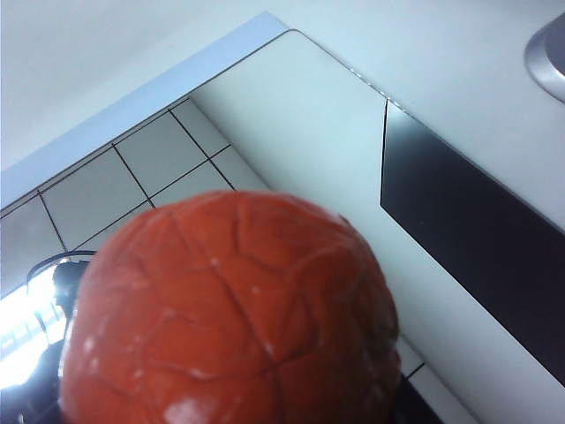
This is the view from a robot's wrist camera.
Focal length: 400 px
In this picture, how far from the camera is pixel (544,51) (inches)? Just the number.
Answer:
6.9
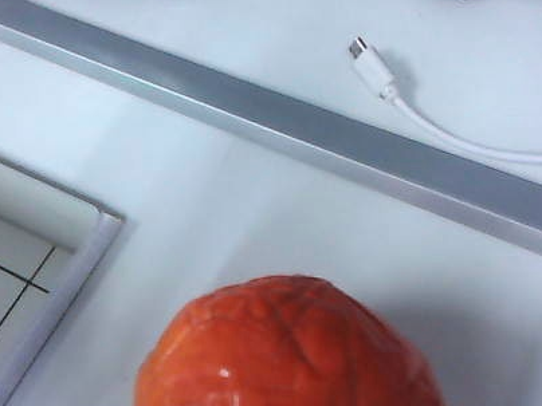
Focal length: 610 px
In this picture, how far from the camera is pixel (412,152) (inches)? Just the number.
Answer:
8.6
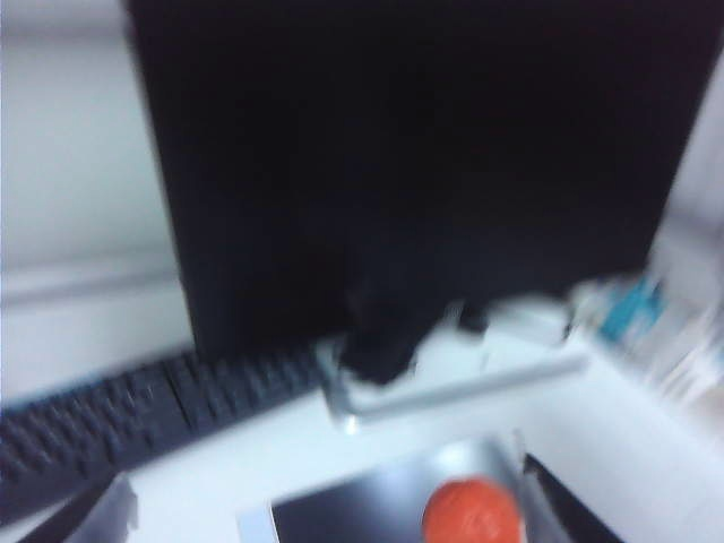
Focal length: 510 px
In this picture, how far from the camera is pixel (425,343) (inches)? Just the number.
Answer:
26.7
